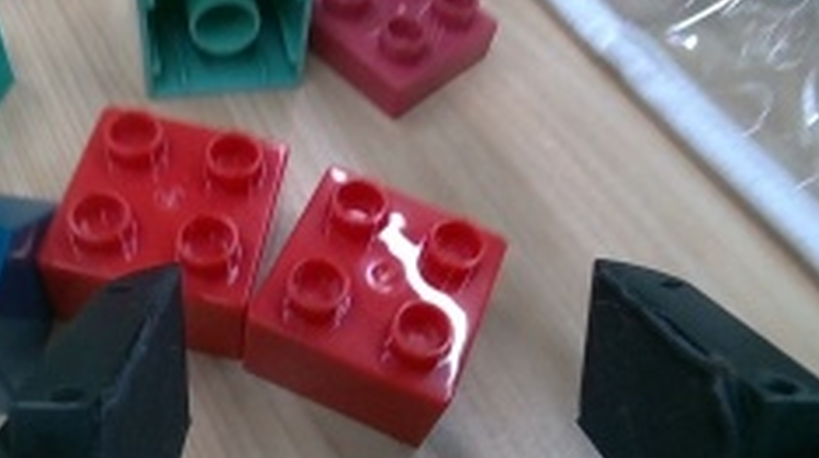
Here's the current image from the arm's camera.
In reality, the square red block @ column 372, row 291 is 1.2 inches wide.
